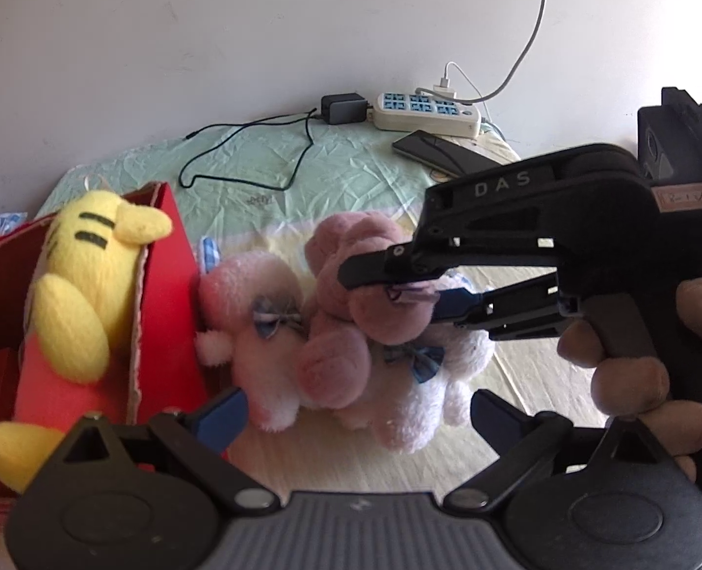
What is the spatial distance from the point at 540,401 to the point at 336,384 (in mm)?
166

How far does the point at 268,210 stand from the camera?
1.274 feet

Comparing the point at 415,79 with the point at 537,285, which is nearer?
the point at 537,285

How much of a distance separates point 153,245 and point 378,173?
0.32m

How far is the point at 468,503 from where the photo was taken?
0.06m

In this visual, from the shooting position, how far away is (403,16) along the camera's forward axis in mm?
468

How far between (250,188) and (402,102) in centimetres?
28.0

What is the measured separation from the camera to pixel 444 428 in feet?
0.76

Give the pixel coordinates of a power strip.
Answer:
(426,112)

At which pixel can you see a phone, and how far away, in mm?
(443, 152), 457 mm

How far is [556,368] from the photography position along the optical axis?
0.843 feet

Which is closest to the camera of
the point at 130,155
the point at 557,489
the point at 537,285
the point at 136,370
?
the point at 557,489

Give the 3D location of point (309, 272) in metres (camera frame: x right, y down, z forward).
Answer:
(-0.037, -0.011, 0.323)

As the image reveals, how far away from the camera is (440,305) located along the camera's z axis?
19.0 centimetres

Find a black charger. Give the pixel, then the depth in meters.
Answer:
[345, 109], 0.517 meters

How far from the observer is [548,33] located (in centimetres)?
49.8

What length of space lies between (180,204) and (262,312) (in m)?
0.26

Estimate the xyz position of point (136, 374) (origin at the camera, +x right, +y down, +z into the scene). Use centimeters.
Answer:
(-8.1, 3.3, 11.7)

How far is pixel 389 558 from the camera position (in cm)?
4.3

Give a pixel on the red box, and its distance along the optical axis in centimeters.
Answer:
(170, 296), 18.1 centimeters

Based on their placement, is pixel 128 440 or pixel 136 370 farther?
pixel 136 370

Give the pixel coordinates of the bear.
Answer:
[334, 292]

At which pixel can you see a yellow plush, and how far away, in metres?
[82, 282], 0.125 metres
